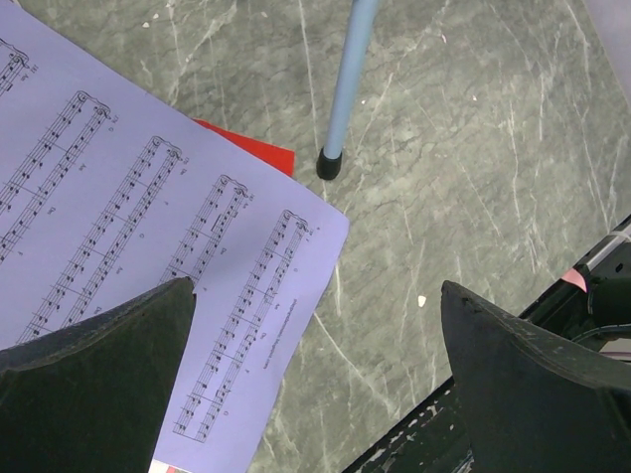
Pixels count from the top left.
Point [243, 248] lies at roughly 12 inches from the camera.
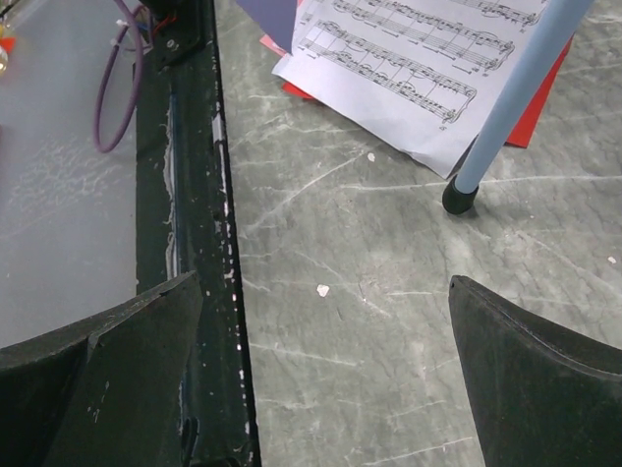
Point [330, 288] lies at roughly 12 inches from the camera.
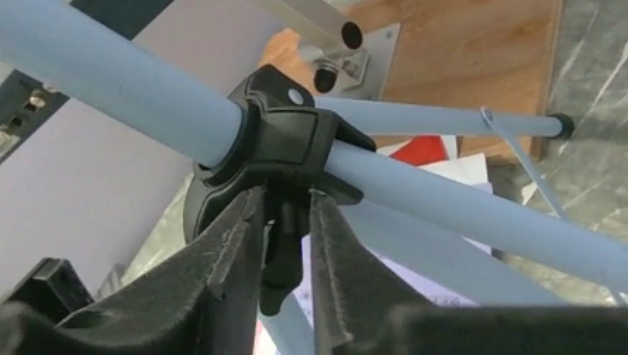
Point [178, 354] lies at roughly 2 inches from the camera.
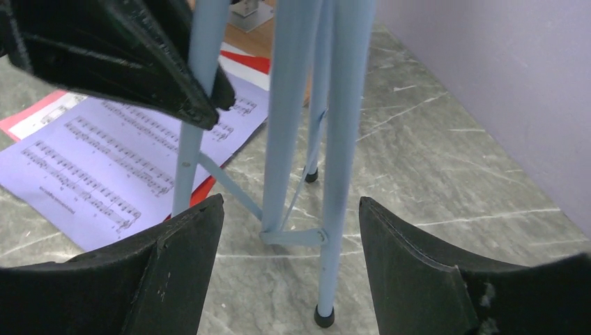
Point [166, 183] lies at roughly 14 inches from the camera.
